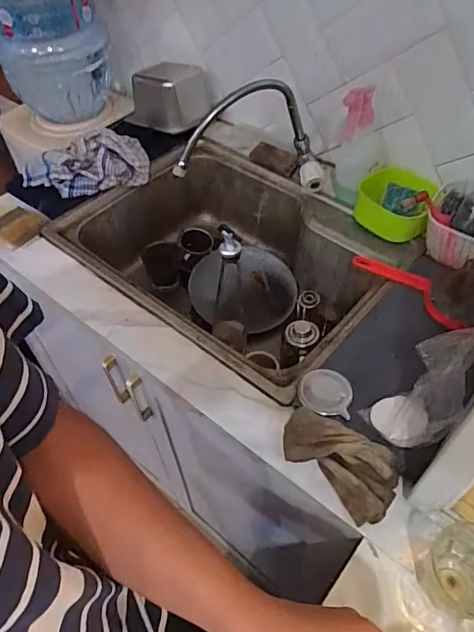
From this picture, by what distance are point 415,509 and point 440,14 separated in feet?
2.21

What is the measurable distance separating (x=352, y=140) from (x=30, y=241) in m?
0.62

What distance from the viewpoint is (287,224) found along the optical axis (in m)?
1.02

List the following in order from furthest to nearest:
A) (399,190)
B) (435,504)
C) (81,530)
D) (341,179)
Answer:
(341,179) > (399,190) > (435,504) > (81,530)

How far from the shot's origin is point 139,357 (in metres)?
0.73

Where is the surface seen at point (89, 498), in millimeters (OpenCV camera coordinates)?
(-107, 132, 342)

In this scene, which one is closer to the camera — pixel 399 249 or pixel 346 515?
pixel 346 515

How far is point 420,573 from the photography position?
20.84 inches

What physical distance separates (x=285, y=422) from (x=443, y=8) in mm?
617

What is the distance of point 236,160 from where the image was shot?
1040mm

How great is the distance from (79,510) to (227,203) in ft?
2.80

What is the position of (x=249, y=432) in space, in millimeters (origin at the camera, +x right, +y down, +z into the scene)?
(17, 155, 635)

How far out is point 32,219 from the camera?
936mm

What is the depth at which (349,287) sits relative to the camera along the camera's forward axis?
922mm

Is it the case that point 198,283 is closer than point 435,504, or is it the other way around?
point 435,504

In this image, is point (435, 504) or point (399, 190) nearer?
point (435, 504)

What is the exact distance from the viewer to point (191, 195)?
1.10 m

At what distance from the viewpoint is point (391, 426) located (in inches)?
23.92

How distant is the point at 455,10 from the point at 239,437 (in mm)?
664

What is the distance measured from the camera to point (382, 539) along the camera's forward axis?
0.55 metres

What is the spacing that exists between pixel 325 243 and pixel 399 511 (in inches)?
19.91

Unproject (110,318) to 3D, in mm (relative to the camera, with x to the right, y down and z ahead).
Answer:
(-206, 5, 777)

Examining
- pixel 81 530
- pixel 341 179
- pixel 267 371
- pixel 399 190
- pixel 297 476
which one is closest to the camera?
pixel 81 530
